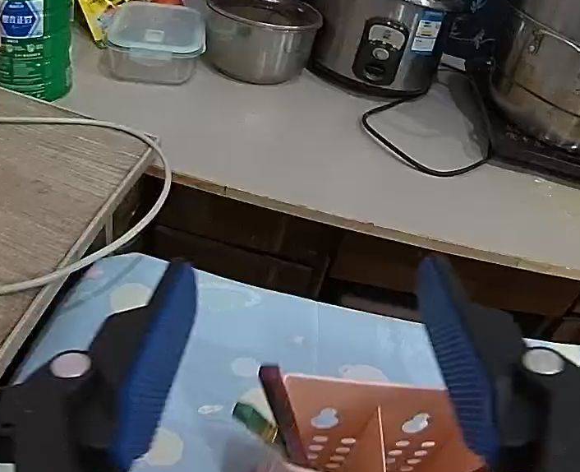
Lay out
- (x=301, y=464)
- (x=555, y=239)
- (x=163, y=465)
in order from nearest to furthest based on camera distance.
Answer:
(x=301, y=464) → (x=163, y=465) → (x=555, y=239)

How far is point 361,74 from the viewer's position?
770mm

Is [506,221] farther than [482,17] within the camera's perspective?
No

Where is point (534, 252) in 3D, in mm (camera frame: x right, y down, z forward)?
(304, 32, 584)

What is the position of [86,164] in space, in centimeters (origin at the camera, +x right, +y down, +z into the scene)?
(-21.3, -6.8, 49.5)

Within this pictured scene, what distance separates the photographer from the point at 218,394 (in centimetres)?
41.1

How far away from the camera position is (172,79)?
69.3cm

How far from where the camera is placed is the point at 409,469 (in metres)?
0.349

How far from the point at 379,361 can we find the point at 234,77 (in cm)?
50.2

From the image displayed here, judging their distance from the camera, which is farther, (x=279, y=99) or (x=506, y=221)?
(x=279, y=99)

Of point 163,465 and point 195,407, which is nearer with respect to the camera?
point 163,465

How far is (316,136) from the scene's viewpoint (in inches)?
26.81

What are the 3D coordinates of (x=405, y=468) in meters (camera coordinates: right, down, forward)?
(0.083, 0.179, 0.348)

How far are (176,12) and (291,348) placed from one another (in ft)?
1.878

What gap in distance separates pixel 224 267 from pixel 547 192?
51.7 cm

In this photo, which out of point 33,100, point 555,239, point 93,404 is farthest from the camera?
point 555,239

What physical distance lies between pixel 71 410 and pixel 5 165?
0.475 meters

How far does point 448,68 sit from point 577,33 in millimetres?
427

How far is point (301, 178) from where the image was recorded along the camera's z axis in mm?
604

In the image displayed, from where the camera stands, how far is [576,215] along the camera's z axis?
2.189ft

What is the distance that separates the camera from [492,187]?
68.0 centimetres

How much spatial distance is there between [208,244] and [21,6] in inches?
17.21

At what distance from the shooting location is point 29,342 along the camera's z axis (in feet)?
1.321
